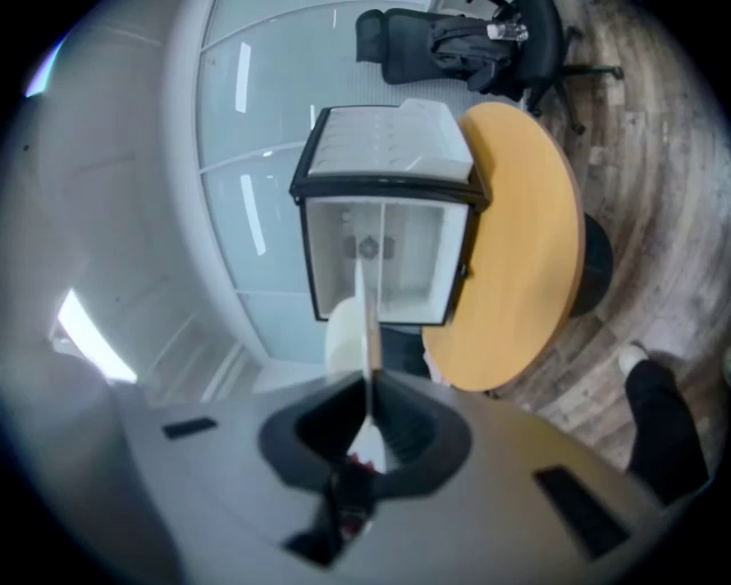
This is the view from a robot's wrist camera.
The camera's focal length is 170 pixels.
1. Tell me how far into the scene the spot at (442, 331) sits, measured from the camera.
Around 0.619 meters
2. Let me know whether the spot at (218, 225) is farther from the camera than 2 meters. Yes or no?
No
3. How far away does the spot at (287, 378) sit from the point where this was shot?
Around 1.878 meters
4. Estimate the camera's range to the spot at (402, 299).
Around 0.643 meters
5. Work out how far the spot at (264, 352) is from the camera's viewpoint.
Around 1.888 meters
